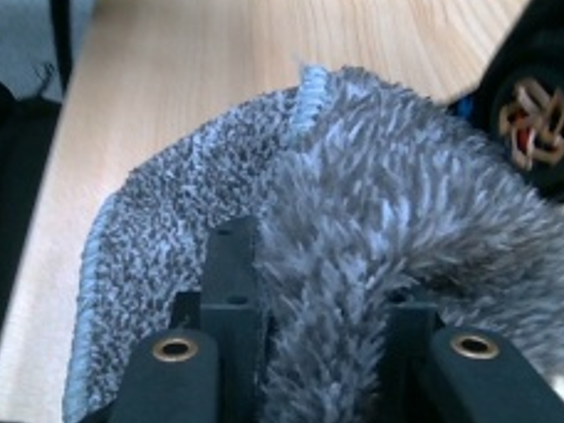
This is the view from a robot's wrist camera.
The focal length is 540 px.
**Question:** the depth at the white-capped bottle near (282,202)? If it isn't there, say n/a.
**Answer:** n/a

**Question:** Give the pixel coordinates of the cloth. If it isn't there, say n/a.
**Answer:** (369,233)

